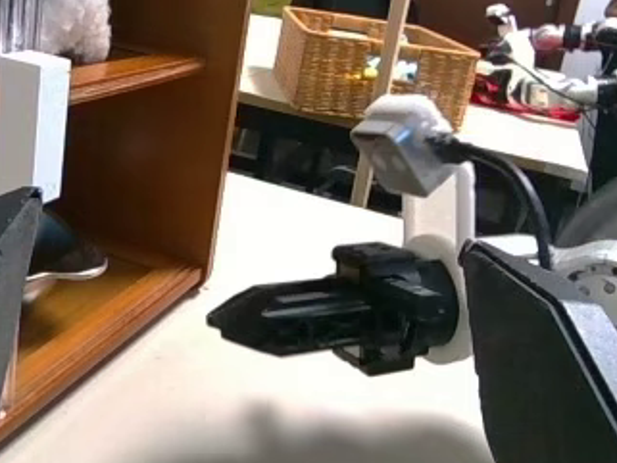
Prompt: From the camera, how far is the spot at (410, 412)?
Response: 46.9 centimetres.

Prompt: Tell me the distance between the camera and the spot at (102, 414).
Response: 40.3 centimetres.

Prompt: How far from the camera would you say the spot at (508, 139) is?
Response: 129.6 centimetres.

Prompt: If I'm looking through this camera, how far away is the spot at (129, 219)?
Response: 54.6 centimetres.

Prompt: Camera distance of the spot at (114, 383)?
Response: 43.0 centimetres.

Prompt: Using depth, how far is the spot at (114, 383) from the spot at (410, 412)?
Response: 17.5 centimetres.

